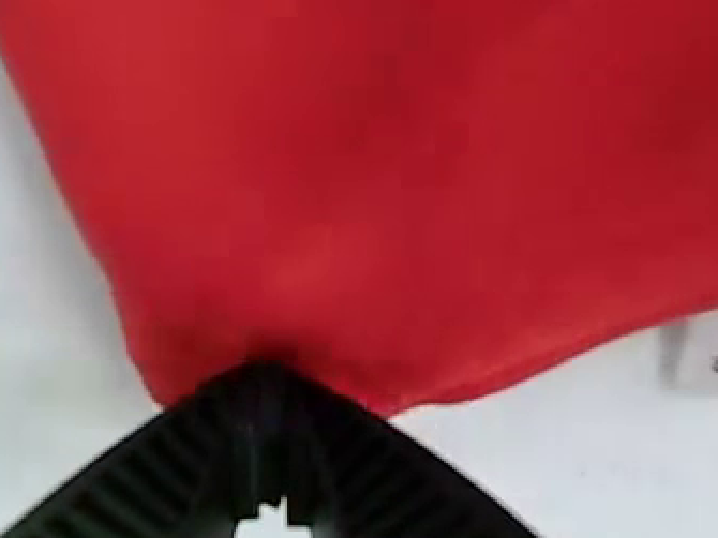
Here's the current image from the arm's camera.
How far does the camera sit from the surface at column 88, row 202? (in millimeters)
roughly 133mm

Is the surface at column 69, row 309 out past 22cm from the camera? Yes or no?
no

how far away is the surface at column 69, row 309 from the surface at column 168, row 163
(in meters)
roughly 0.029m

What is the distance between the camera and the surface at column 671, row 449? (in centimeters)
roughly 15.2cm

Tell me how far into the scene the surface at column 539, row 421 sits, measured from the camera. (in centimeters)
roughly 15.0cm

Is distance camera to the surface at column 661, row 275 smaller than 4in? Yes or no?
no

